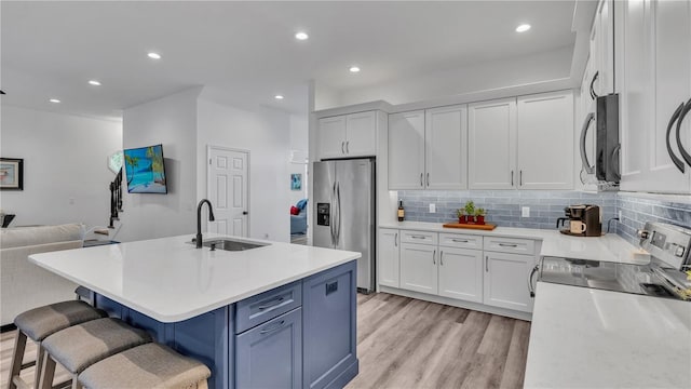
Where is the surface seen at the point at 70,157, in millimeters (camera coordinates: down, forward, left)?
(-751, 6688, 5536)

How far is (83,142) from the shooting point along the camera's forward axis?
270 inches

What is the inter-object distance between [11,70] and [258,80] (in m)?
3.04

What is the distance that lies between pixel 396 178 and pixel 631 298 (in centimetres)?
304

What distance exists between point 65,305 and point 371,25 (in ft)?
10.1

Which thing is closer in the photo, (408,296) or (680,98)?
(680,98)

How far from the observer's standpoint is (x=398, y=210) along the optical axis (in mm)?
4297

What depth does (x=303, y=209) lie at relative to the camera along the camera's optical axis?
8.62m

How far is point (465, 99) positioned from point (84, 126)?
24.4 feet

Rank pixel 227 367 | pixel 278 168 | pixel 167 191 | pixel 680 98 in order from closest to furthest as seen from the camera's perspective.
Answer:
1. pixel 680 98
2. pixel 227 367
3. pixel 167 191
4. pixel 278 168

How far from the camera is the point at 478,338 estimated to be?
9.48 feet

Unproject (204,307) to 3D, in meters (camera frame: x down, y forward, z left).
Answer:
(0.44, 1.30, 0.55)

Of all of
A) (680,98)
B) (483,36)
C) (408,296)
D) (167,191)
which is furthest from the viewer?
(167,191)

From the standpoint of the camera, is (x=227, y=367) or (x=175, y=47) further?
(x=175, y=47)

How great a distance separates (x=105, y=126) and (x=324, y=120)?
5.64 metres

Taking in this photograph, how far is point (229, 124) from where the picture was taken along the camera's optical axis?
5457 millimetres

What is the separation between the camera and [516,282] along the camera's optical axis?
10.7 feet

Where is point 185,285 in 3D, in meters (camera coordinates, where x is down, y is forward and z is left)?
(0.43, 1.57, 0.76)

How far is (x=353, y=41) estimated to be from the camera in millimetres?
3322

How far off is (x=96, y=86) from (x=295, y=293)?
4995mm

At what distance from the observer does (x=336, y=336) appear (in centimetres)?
214

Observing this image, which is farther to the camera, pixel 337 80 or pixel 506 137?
pixel 337 80

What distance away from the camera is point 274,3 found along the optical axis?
105 inches
